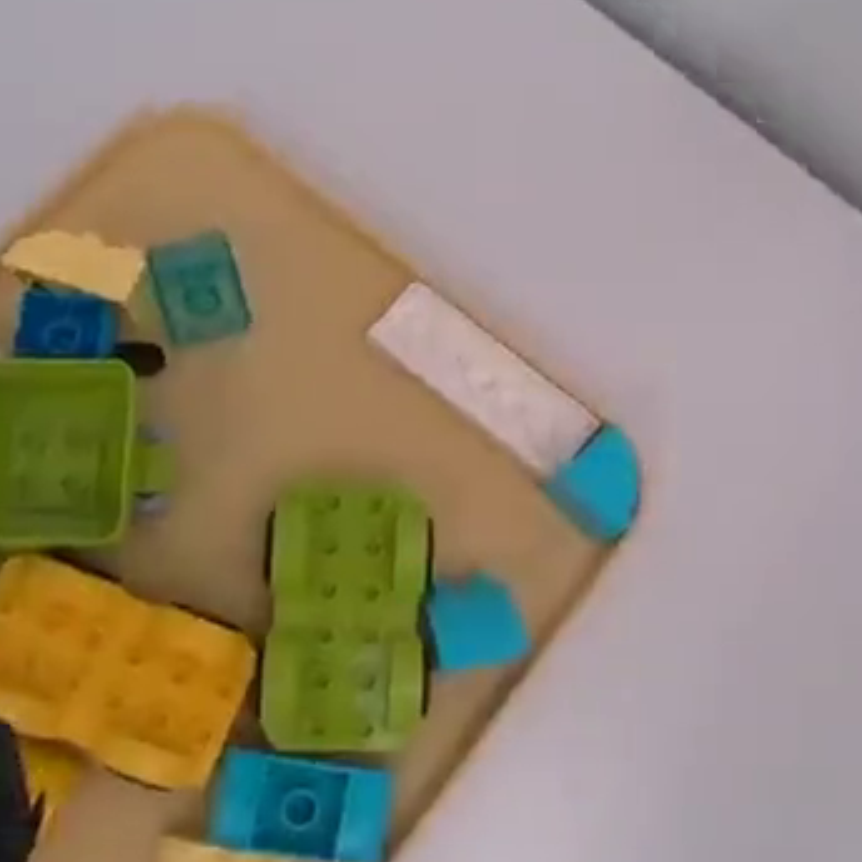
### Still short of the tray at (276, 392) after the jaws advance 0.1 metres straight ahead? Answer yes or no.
yes

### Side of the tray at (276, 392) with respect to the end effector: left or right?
left

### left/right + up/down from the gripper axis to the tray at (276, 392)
left 0.089 metres; down 0.093 metres

